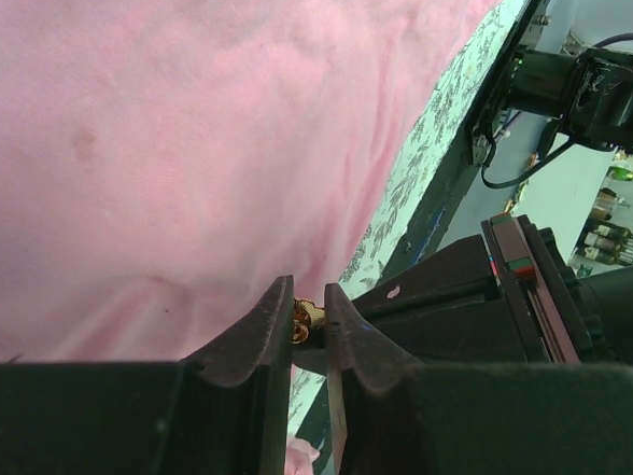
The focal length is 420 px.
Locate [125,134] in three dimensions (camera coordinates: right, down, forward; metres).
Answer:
(-0.058, -0.031, 0.126)

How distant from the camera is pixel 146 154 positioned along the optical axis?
0.442 feet

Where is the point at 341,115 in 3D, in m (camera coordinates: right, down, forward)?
(0.013, -0.063, 0.221)

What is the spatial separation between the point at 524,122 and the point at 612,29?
21.5 centimetres

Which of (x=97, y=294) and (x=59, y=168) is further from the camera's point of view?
(x=97, y=294)

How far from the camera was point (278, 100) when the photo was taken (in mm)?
177

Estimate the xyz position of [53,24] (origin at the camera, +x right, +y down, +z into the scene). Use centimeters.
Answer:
(-6.4, -5.1, 10.0)

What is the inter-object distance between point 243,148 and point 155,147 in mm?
42

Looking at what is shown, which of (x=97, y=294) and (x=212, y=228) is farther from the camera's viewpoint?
(x=212, y=228)

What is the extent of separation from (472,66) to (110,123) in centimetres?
33.4

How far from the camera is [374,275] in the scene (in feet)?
1.168

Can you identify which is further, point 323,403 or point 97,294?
point 323,403

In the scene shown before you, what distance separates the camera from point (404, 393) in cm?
3.8

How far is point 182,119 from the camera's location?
0.141 meters

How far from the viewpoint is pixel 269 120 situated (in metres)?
0.177

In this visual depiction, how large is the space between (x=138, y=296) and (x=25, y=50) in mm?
87

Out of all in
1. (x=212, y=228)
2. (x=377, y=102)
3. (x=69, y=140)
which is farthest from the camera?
(x=377, y=102)

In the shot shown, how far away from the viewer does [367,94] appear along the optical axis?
23.3cm

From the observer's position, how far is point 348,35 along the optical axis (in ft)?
0.640

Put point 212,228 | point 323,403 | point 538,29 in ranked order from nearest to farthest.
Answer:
point 212,228, point 323,403, point 538,29

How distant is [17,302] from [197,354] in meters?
0.071

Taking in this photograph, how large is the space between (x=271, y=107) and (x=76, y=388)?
0.157m

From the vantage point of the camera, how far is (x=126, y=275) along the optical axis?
146mm
